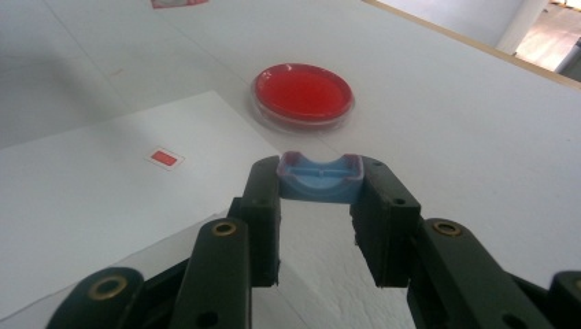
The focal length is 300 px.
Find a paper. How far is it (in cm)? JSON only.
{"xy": [93, 202], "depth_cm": 15.3}
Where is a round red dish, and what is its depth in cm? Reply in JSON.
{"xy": [302, 92], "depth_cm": 22.7}
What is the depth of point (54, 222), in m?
0.143
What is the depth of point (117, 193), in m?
0.159
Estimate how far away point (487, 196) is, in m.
0.189
